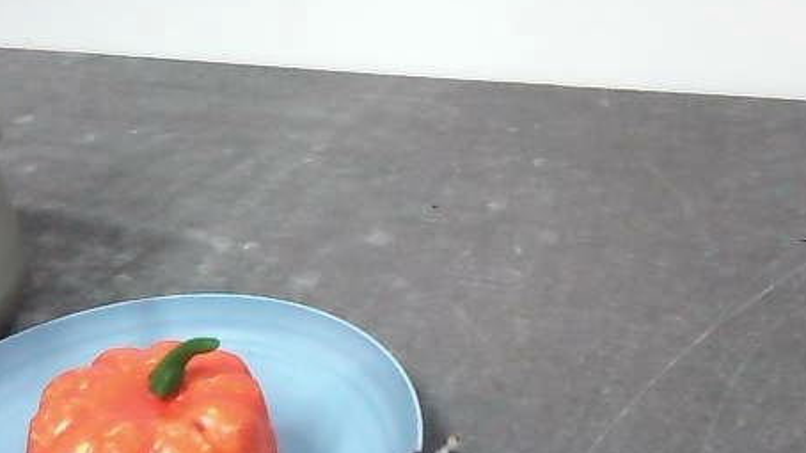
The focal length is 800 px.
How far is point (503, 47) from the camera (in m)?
0.736
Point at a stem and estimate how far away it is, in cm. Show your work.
Position in the image: (165, 377)
Edge pixels: (153, 393), (203, 338)
Span in pixels = √((203 - 153)² + (393 - 338)²) = 74 px
Real span ≈ 2.3 cm
Depth = focal length × real span / span in pixels = 800 × 2.3 / 74 = 24.9 cm
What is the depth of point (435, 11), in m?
0.732
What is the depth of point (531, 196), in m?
0.528
